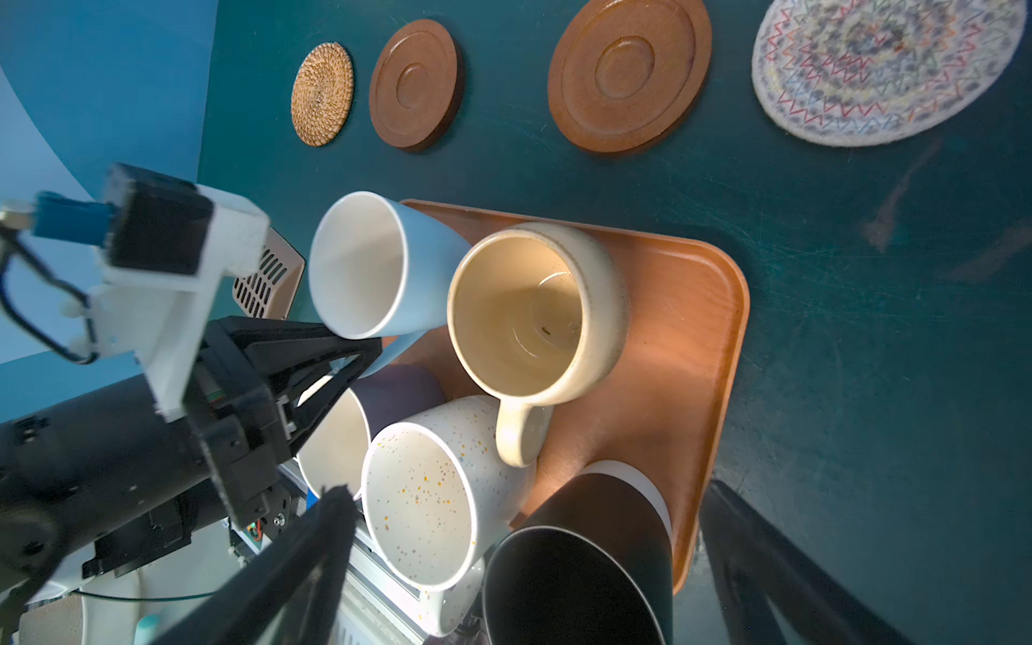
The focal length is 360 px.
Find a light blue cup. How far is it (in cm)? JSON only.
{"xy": [385, 256], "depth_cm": 27.0}
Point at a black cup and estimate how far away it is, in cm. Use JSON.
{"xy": [578, 579], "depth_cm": 21.1}
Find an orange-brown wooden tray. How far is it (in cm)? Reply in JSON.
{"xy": [646, 420], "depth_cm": 24.1}
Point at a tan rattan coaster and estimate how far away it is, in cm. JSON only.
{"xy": [324, 84], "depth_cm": 40.8}
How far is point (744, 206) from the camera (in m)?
0.22
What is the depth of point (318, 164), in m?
0.42
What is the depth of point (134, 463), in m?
0.15
